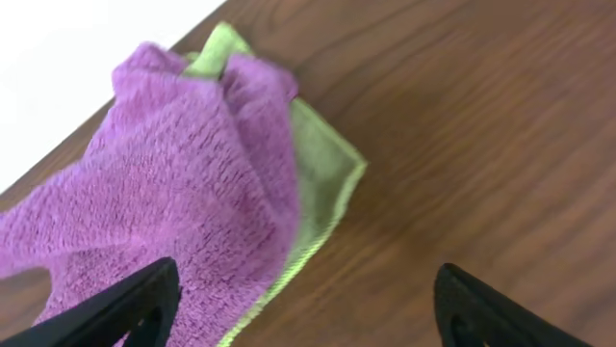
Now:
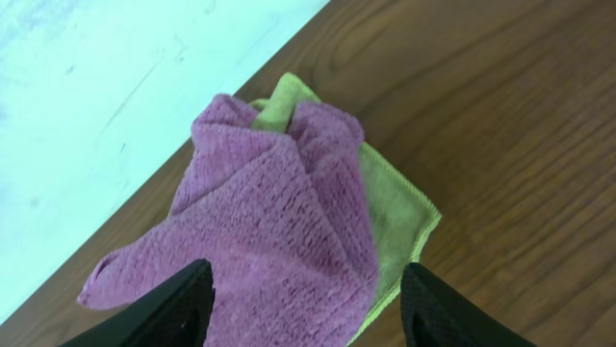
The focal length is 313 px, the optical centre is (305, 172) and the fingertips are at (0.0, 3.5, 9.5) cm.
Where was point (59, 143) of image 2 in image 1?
out of view
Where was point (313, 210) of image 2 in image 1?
[231, 147]
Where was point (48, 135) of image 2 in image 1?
out of view
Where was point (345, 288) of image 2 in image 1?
[262, 226]
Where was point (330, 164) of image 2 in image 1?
[255, 107]
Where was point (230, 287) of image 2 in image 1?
[142, 239]
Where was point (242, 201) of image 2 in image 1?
[156, 140]
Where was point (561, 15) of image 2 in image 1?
out of view
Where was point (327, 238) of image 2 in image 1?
[244, 175]
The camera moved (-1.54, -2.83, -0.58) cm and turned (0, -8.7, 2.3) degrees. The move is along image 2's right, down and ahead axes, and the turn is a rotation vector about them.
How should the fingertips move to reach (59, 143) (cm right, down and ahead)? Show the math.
Match in image 1: out of view, so can't triangulate
Depth ~ 25.5 cm
Right of the camera ~ -20.3 cm
Down from the camera ~ -2.4 cm
Offset = (right, down, depth) - fingertips = (-20.3, -2.4, 25.5) - (0.0, 3.5, 9.5) = (-20.3, -5.9, 16.0) cm
Between the fingers? no
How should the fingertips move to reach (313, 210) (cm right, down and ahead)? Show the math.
Match in image 1: (231, 147)
Lens distortion: small
Corrected for the turn = (231, 147) rotated by (0, 8.7, -2.3) degrees = (279, 150)
Shift in y = 150 - 210 = -60 px
Pixels from centre = 150 - 172 = -22 px
Depth = (focal length * move down - pixels from centre * move ahead) / shift = (313 * (-2.83) - (-22) * (-0.58)) / (-60) = (-885.79 - 12.76) / (-60) = -898.55 / (-60) = 15.0 cm
Right of the camera = (x - centre x) * depth / focal length = (313 - 305) * 15.0 / 313 = 0.4 cm
Down from the camera = (y - centre y) * depth / focal length = (210 - 172) * 15.0 / 313 = 1.8 cm
Offset = (right, down, depth) - fingertips = (0.4, 1.8, 15.0) - (0.0, 3.5, 9.5) = (0.4, -1.7, 5.5) cm
Between the fingers? no
